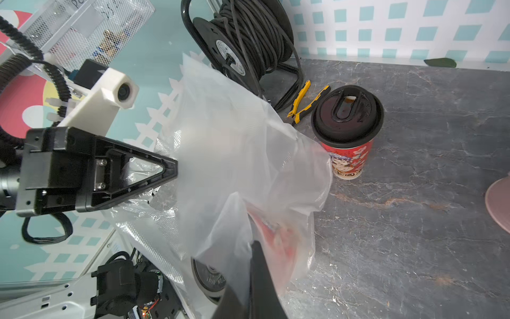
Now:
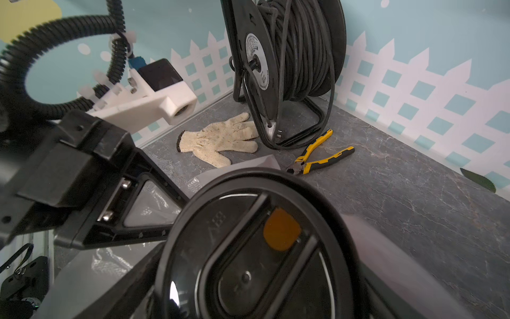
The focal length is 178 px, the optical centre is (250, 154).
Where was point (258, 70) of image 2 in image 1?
[234, 63]
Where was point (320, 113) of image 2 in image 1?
[296, 71]
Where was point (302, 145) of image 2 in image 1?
[290, 102]
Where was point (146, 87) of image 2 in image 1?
moved
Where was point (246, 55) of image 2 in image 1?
[222, 56]
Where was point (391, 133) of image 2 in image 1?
[360, 58]
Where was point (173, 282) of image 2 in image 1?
moved
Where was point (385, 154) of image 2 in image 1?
[357, 79]
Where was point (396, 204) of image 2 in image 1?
hidden
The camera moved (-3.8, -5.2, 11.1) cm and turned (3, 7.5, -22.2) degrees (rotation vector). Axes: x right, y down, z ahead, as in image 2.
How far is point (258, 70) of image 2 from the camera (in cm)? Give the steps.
Match in image 1: (234, 63)
Lens distortion: small, but non-square pixels can throw off triangulation
Depth by eye: about 37.1 cm
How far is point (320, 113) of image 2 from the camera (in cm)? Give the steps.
Match in image 1: (296, 71)
Lens distortion: small, but non-square pixels can throw off triangulation
Depth by eye: about 46.5 cm
